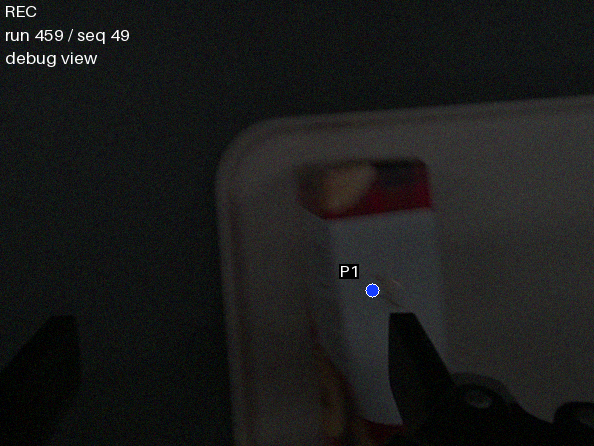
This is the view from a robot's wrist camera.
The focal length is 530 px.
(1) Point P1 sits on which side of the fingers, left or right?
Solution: right
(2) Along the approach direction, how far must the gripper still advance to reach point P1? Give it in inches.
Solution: 1.3
